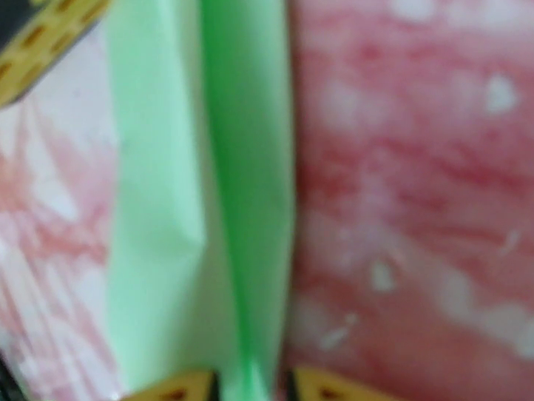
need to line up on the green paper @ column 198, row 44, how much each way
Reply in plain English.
The planar move that aligns the end effector with the green paper @ column 198, row 44 is 13 millimeters to the left and 61 millimeters up.

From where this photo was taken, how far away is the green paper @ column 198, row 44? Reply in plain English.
The green paper @ column 198, row 44 lies at roughly 90 millimeters from the camera.

